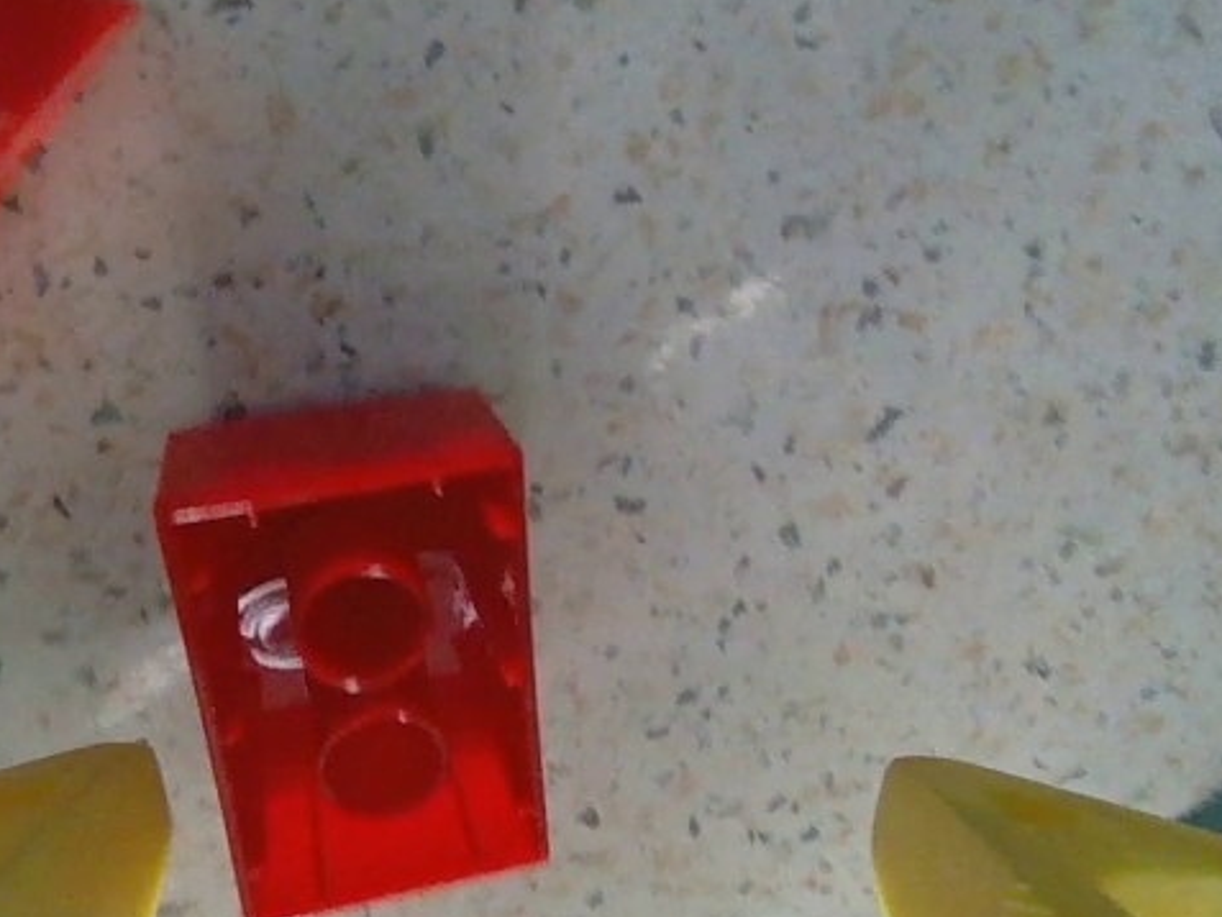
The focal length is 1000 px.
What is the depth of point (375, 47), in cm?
9.6
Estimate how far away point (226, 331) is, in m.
0.101
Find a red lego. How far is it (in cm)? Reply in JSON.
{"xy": [342, 541], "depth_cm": 9.0}
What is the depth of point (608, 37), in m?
0.100
